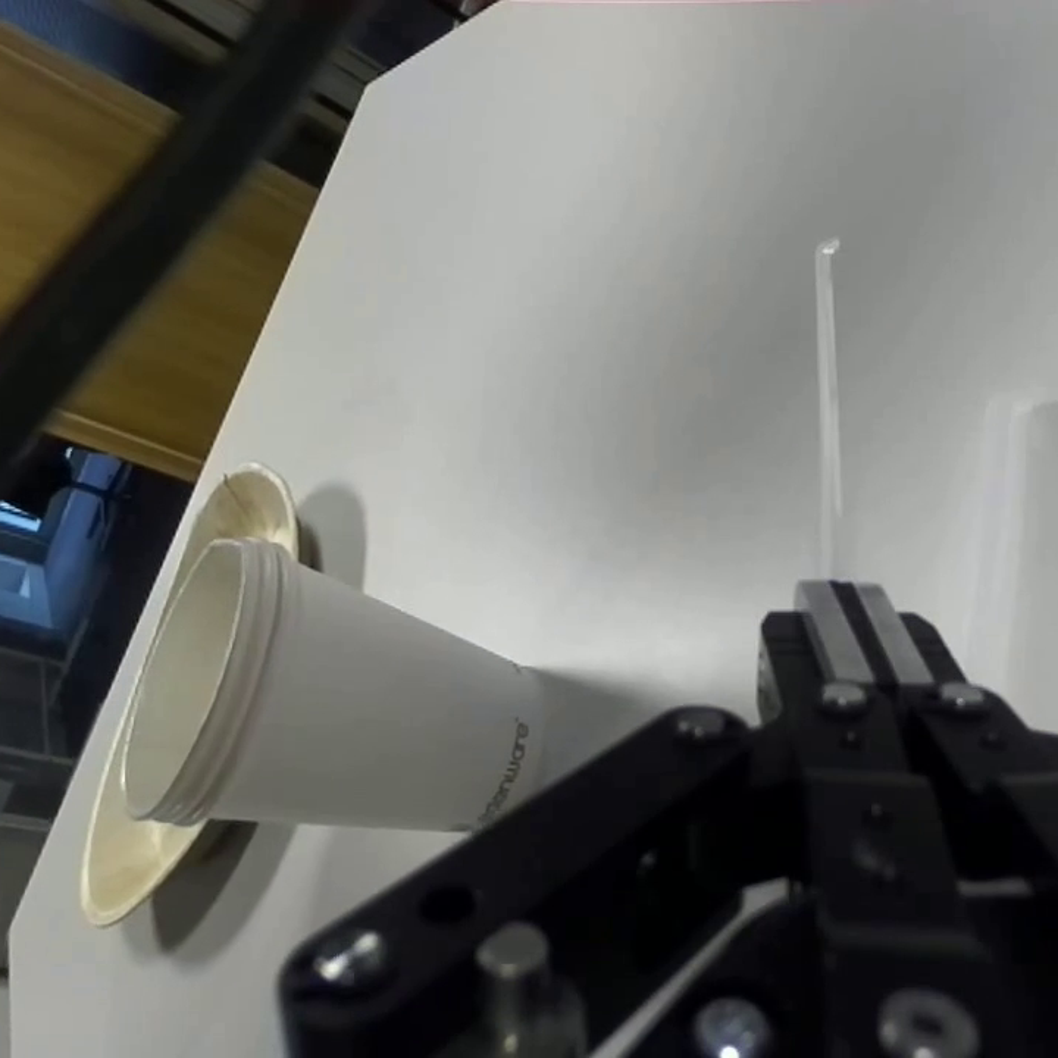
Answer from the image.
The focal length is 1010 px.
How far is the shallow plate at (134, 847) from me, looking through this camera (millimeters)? Somewhere near 552mm.
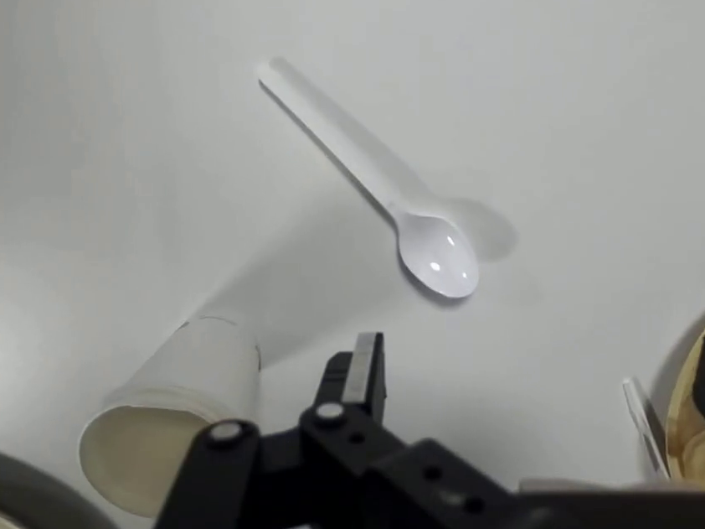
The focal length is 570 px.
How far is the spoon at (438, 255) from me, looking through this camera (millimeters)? Somewhere near 329mm.
